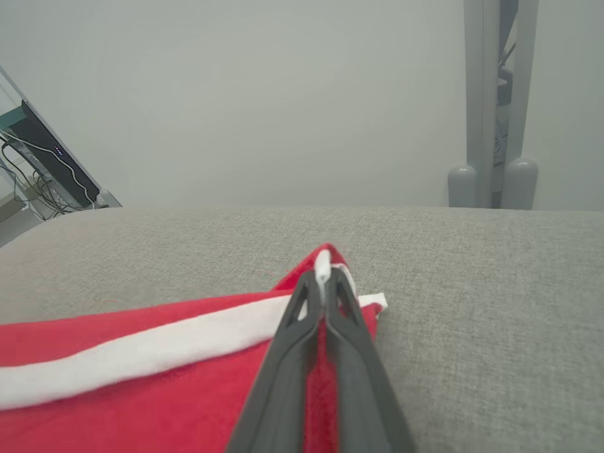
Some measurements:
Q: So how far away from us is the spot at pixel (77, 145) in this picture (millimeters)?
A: 808 millimeters
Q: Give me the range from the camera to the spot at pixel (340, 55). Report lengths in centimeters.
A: 42 centimeters
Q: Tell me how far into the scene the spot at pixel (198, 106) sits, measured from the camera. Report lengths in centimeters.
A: 59 centimeters
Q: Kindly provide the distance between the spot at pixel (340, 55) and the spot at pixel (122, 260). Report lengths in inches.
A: 14 inches
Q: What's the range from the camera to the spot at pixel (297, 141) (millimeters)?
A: 540 millimeters
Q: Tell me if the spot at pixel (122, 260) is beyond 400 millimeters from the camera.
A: No
